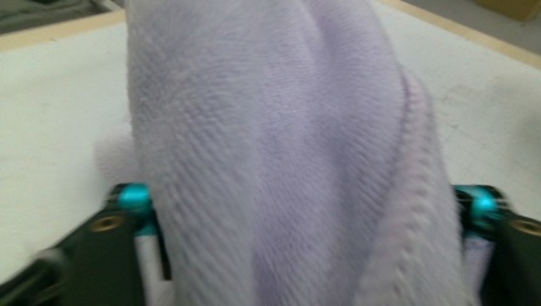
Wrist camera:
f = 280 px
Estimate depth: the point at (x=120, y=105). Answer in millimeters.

It's about 209 mm away.

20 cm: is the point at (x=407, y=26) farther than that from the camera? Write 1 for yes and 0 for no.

1

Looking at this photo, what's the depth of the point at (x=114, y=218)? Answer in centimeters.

Around 7.2 cm.

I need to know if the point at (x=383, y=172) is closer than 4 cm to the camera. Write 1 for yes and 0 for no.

0

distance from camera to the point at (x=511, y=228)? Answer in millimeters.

About 69 mm.

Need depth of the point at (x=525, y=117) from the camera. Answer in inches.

Its depth is about 10.0 in.

